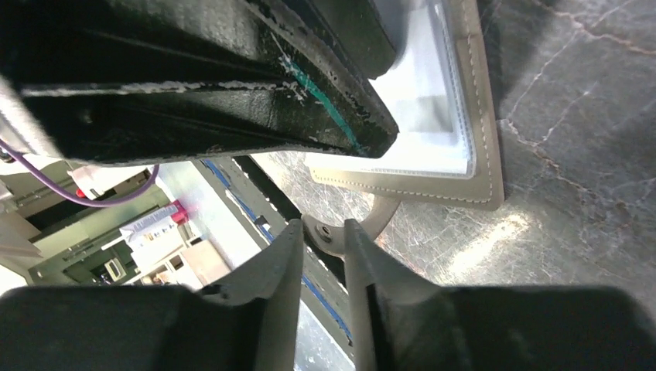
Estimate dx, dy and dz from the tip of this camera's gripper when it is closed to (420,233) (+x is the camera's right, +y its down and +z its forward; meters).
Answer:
(0.045, 0.005, 0.007)

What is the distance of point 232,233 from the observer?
470mm

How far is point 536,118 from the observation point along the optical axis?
0.092 m

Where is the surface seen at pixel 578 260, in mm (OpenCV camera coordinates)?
(79, 23, 104)

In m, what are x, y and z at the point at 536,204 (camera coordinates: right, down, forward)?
(0.066, 0.006, 0.105)

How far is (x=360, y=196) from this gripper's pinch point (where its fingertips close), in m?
0.039

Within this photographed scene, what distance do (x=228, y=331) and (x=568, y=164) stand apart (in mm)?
96

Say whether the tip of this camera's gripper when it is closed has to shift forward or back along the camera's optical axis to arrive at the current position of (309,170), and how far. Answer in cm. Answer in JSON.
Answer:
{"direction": "forward", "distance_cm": 6.1}

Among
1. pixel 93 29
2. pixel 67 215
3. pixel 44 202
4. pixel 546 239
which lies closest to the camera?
pixel 93 29

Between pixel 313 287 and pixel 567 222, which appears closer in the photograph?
pixel 567 222

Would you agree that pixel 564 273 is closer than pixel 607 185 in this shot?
No

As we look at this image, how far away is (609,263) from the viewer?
0.318ft

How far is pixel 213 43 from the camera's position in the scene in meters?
0.062

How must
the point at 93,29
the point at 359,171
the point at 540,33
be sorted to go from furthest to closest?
the point at 359,171
the point at 540,33
the point at 93,29

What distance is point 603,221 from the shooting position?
0.092 m

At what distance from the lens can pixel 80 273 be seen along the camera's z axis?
11.077 ft

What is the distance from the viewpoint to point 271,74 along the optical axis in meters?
0.068

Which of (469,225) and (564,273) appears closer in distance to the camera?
(564,273)

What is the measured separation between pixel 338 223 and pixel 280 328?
0.451 feet

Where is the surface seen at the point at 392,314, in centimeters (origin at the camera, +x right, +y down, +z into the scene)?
(0.9, 1.8, 4.6)

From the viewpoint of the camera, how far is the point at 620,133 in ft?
0.261

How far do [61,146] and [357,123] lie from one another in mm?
64

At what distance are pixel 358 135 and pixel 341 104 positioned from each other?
0.013 metres

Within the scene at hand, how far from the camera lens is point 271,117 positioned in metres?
0.081

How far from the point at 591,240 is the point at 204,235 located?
2.212 feet

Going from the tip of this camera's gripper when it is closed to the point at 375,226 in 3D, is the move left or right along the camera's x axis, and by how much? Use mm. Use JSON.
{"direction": "right", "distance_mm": 26}

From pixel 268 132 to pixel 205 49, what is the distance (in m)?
0.027
